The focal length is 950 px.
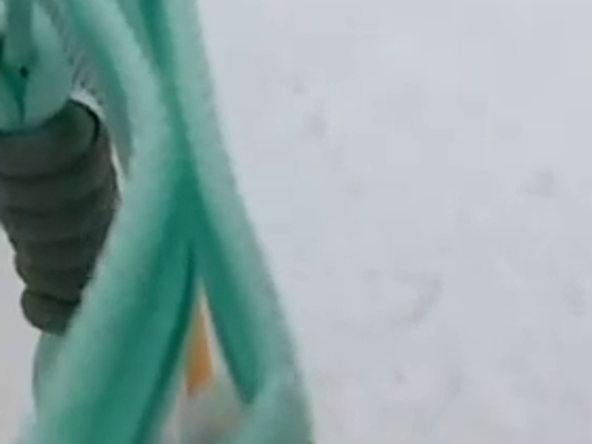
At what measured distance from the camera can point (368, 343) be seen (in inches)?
11.15

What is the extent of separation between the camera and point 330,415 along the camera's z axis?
0.886 feet

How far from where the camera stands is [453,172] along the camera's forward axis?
1.018 ft

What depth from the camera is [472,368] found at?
27.2cm

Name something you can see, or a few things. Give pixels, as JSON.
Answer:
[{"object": "pouch", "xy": [142, 299]}, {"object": "grey-gripped pen", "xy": [51, 204]}]

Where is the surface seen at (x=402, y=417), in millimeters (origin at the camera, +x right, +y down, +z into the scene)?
(30, 55, 266)

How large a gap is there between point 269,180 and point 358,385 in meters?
0.084

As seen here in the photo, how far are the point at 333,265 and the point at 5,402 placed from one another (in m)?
0.114

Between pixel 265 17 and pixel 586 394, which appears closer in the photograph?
pixel 586 394

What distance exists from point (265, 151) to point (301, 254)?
0.046 metres

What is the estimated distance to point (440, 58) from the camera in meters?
0.338

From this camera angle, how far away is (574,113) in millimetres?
311

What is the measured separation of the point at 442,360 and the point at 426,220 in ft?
0.160

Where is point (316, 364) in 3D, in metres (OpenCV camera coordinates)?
(0.006, 0.042, 0.282)

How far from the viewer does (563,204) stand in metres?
0.294

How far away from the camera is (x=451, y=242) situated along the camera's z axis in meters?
0.296
